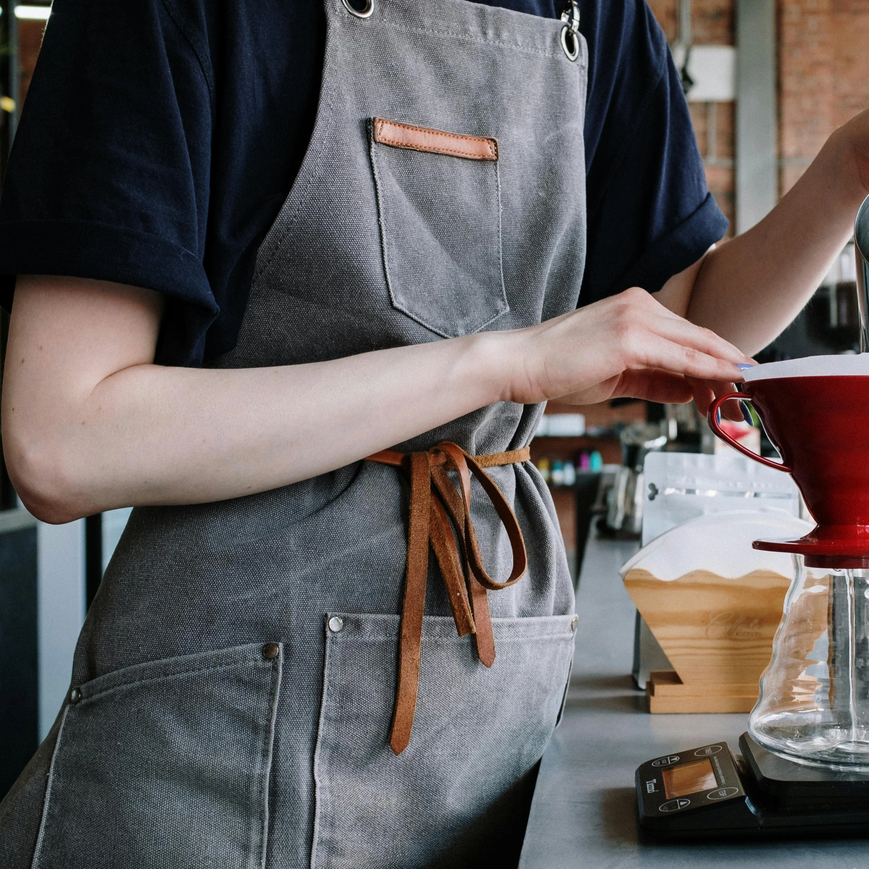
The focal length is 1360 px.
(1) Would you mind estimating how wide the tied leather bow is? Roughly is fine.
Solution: Roughly 67 mm
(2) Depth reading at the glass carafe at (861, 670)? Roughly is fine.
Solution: Roughly 706 mm
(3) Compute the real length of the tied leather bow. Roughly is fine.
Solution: Roughly 174 mm
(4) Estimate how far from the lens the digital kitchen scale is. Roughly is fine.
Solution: Roughly 653 mm
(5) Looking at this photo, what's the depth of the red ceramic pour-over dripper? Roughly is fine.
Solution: Roughly 674 mm
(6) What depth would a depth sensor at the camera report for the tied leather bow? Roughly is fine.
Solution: Roughly 765 mm
